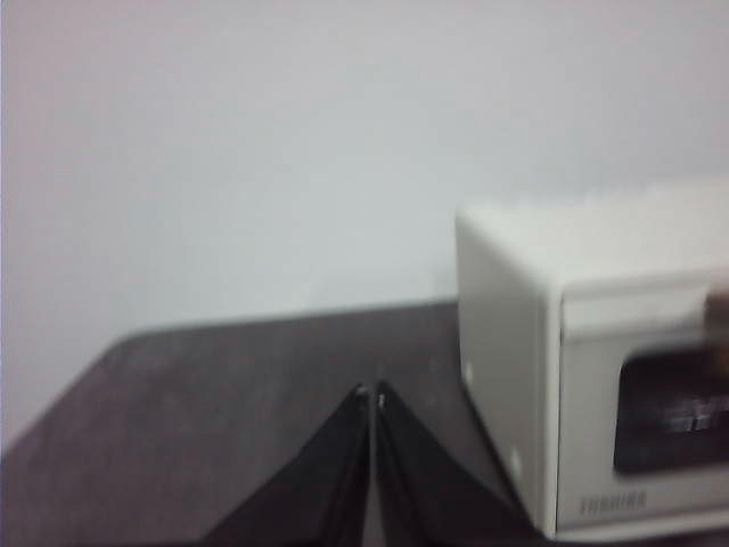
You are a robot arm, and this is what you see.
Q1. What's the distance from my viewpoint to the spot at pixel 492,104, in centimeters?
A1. 68.8 cm from the camera.

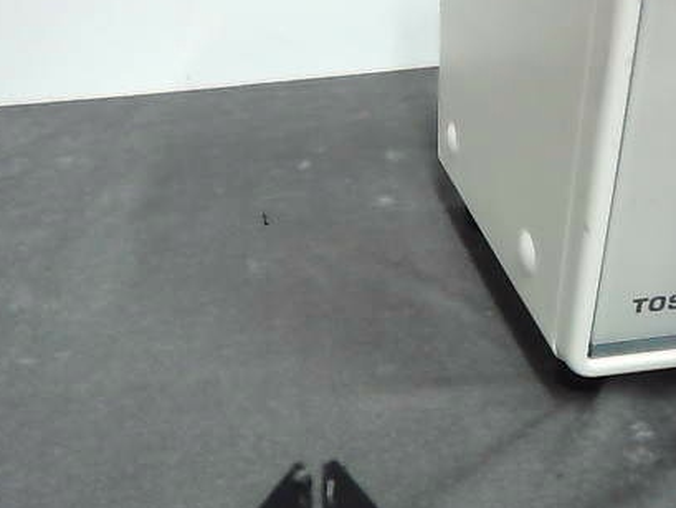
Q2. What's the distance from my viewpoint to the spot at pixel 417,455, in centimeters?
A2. 27.9 cm from the camera.

